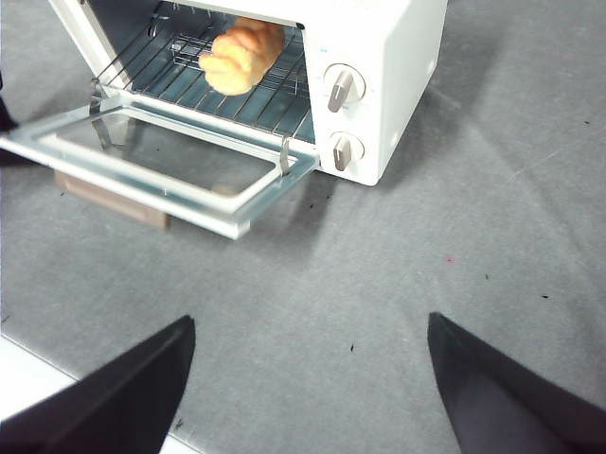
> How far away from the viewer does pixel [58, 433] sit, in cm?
It's 6.8 centimetres away.
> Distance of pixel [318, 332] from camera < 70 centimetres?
Yes.
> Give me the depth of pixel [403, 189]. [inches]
I'd estimate 18.9 inches.
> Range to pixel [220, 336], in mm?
I'd estimate 408 millimetres.
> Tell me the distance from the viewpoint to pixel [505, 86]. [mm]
Its depth is about 552 millimetres.
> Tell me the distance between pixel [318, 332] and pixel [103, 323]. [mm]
approx 214 millimetres
